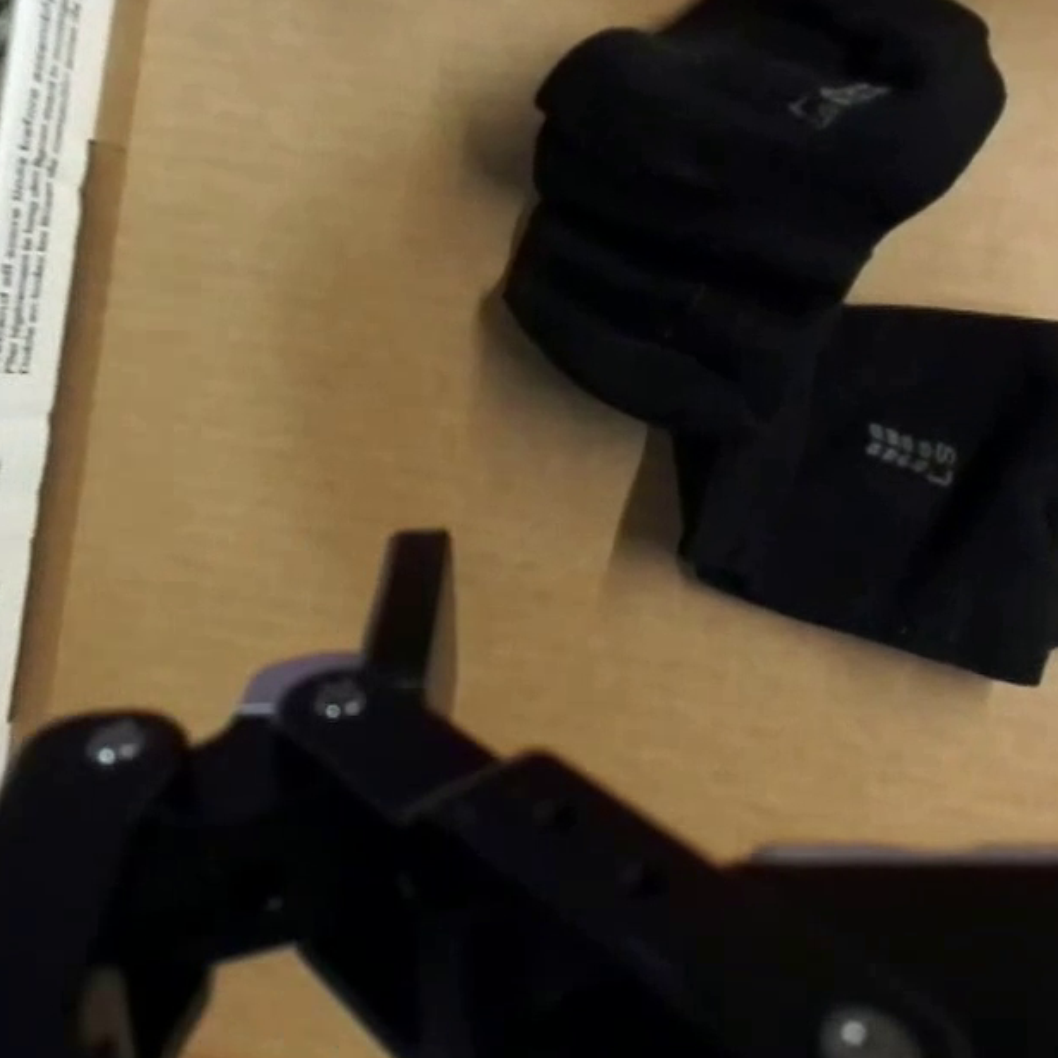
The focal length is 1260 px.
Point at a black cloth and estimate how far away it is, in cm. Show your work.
Position in the image: (883, 520)
Edge pixels: (879, 641), (886, 307)
Apparent size = √((886 - 879)² + (641 - 307)²) = 334 px
True size ≈ 8.3 cm
Distance from the camera = focal length × true size / apparent size = 1260 × 8.3 / 334 = 31.3 cm
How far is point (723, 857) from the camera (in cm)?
32.8
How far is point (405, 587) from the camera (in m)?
0.138
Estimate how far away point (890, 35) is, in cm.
28.9
